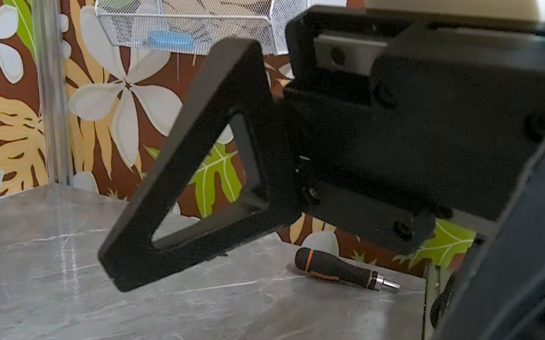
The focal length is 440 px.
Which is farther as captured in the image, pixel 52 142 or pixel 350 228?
pixel 52 142

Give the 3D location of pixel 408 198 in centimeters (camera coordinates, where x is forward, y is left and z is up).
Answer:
(14.7, -4.6, -0.9)

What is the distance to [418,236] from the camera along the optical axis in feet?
0.484

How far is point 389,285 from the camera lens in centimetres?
61.4

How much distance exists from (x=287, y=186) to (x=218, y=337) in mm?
361

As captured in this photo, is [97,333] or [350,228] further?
[97,333]

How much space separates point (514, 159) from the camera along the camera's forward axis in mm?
110

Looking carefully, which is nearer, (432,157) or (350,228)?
(432,157)

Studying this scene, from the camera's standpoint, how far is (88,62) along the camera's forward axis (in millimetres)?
877

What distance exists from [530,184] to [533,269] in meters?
0.016

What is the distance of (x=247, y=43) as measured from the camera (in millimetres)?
148

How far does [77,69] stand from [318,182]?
83.3cm

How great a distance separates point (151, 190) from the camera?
0.130 metres

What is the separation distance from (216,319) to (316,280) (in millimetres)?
173

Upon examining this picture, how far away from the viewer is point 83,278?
572 millimetres

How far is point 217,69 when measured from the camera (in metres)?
0.147

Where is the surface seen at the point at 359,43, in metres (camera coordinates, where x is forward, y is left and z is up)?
(0.144, -0.027, 0.035)

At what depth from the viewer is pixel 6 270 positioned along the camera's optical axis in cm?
57.3

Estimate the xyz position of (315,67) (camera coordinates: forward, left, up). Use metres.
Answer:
(0.159, -0.015, 0.032)

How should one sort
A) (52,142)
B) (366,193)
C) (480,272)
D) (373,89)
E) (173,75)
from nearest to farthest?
(480,272), (373,89), (366,193), (173,75), (52,142)

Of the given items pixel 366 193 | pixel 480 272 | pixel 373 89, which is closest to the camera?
pixel 480 272

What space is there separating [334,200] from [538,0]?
0.274 feet

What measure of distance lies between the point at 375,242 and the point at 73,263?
54.8 centimetres
